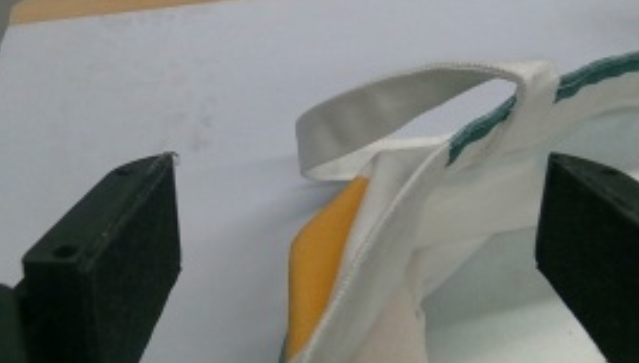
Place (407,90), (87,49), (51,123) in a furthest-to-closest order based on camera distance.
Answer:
(87,49), (51,123), (407,90)

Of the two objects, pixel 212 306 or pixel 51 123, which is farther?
pixel 51 123

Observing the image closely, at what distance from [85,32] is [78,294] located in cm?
38.6

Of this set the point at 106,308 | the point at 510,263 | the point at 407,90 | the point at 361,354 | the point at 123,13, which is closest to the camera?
the point at 106,308

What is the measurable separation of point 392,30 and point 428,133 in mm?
130

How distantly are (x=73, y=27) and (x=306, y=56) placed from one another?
186mm

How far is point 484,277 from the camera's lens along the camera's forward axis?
252 millimetres

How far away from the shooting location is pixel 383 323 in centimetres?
16.3

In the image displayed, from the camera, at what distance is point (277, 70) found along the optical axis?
1.211 ft

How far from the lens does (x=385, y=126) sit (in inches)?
8.72

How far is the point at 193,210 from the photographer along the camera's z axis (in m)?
0.274

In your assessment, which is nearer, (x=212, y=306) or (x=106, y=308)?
(x=106, y=308)

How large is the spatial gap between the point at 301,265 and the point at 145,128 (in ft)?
0.583

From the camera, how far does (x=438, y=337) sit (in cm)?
23.0

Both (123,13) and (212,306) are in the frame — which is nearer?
(212,306)

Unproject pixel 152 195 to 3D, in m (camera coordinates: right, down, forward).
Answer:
(-0.027, 0.002, 0.083)

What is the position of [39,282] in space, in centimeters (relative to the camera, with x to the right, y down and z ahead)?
(-3.5, 1.3, 6.4)

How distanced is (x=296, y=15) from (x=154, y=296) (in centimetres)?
37.6

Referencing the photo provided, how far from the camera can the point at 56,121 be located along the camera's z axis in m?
0.318

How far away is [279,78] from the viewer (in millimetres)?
363

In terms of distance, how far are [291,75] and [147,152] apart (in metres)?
0.118

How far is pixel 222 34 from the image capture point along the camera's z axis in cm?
40.1

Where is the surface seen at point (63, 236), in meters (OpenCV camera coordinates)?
(-0.034, 0.007, 0.068)
